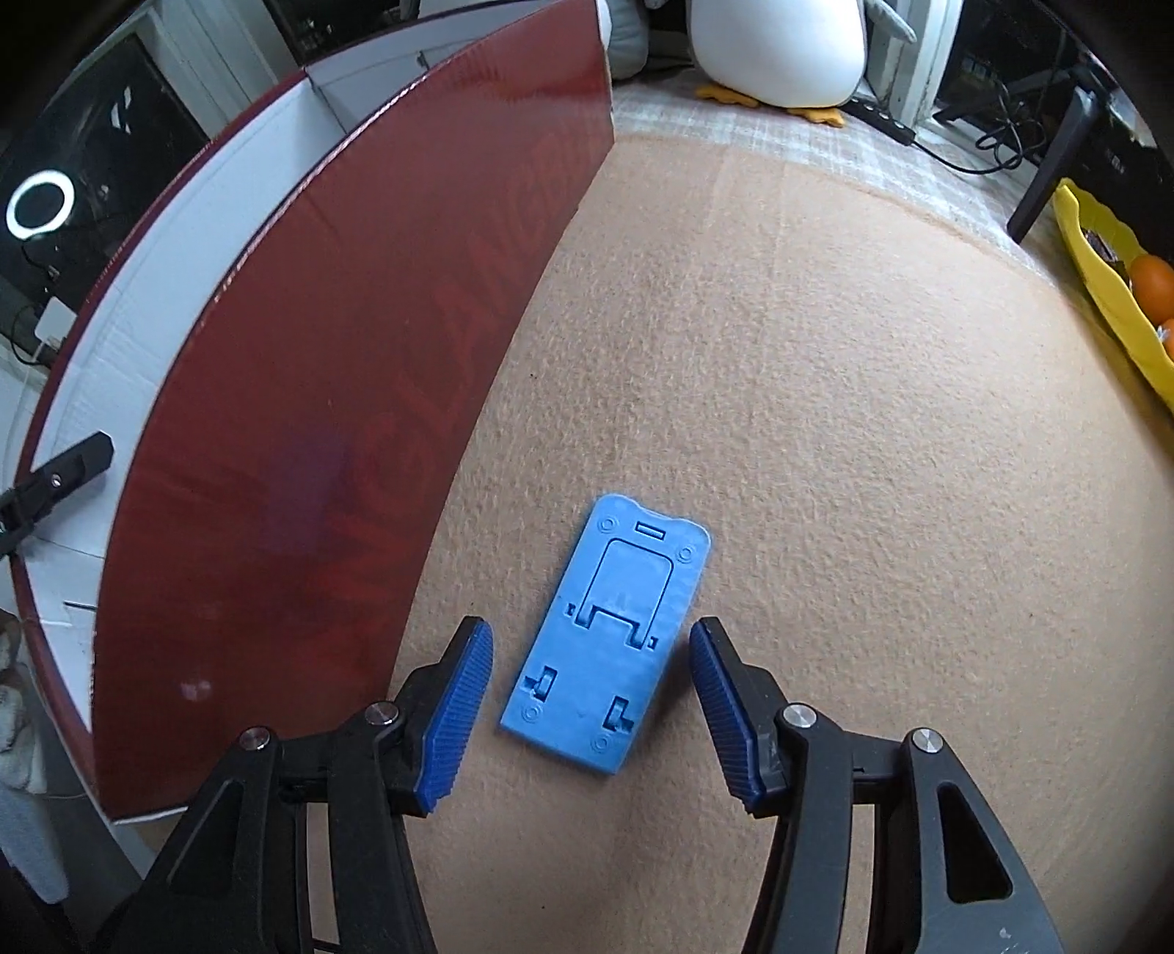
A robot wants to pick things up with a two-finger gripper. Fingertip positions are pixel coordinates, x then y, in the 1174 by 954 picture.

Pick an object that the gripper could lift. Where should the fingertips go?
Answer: [[517, 593], [706, 669]]

